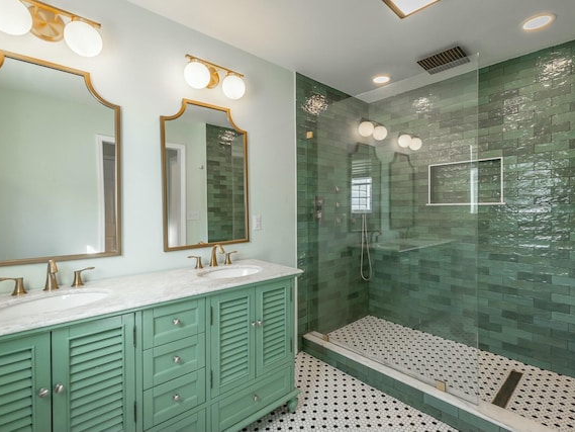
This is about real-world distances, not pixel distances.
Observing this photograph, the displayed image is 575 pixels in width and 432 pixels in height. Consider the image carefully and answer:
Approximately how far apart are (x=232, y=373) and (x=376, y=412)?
3.33 ft

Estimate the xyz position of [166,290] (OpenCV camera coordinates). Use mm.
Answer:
(-568, 352, 1390)

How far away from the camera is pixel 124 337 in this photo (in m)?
1.22

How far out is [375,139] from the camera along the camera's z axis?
104 inches

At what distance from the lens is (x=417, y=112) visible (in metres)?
2.30

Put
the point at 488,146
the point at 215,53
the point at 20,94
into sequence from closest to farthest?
the point at 20,94, the point at 215,53, the point at 488,146

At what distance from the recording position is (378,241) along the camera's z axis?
9.04ft

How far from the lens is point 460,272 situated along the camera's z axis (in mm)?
2166

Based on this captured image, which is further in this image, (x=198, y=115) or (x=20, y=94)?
(x=198, y=115)

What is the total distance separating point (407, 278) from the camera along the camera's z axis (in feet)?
8.54

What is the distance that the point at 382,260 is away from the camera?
277 centimetres

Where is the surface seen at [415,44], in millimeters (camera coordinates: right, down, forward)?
(940, -1253, 2085)

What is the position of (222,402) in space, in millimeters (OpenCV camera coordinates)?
(-332, 966, 1522)

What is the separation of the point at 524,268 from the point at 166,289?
8.75 ft

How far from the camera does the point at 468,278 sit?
6.85 ft

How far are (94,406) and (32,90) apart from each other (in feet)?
4.77

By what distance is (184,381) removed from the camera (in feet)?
4.54

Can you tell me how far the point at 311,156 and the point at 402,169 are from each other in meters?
0.83

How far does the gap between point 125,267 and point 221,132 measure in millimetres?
1082

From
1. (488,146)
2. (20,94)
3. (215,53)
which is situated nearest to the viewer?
(20,94)

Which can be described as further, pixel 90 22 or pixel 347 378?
pixel 347 378

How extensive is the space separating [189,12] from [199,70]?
1.04 ft

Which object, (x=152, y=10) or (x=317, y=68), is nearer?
(x=152, y=10)
